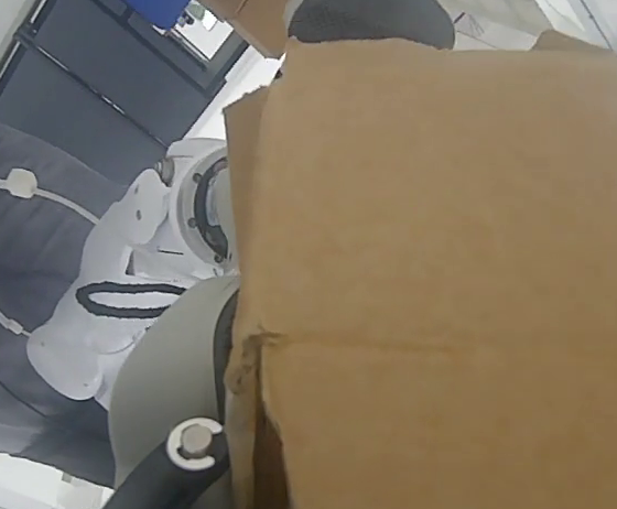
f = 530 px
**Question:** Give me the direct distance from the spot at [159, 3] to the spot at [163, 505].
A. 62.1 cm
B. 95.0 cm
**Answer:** A.

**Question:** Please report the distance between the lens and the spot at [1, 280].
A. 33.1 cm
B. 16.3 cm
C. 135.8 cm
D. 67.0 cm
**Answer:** D.

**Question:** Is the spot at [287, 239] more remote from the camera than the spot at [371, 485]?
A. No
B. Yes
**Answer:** B.

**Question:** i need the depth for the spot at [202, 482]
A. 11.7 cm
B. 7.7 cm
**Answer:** B.

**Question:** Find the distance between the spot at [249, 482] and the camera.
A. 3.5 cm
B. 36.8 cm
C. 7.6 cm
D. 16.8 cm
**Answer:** C.

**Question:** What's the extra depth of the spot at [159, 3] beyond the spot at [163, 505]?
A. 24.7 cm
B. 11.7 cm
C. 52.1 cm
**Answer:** C.

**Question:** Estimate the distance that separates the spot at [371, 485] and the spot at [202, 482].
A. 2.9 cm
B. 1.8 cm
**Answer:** A.

